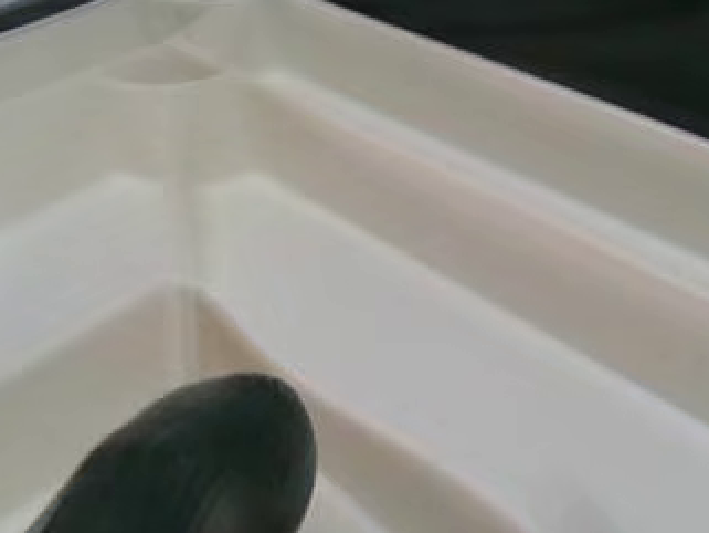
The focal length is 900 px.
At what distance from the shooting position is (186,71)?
0.282 metres

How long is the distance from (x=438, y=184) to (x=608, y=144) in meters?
0.044

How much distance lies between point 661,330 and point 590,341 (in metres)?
0.016

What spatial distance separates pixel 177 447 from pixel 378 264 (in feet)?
0.485

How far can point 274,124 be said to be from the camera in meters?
0.258

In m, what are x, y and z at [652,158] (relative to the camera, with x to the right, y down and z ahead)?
(0.072, -0.026, 0.213)

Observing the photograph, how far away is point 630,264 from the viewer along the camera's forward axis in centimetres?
19.7

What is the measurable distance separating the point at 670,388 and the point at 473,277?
57mm

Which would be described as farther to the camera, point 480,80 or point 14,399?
point 480,80

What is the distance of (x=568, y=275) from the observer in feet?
0.669

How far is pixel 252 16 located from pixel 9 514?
0.552ft

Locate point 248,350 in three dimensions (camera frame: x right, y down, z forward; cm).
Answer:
(-2.3, 1.8, 19.4)

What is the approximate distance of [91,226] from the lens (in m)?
0.237

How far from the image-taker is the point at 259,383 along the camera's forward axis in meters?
0.096

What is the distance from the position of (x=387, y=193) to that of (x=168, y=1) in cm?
10.3

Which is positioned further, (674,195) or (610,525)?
(674,195)

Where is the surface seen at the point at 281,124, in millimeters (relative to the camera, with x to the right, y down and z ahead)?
(-20, -39, 257)

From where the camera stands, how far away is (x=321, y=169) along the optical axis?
247 mm

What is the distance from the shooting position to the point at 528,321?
203 mm

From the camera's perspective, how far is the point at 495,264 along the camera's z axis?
0.706ft
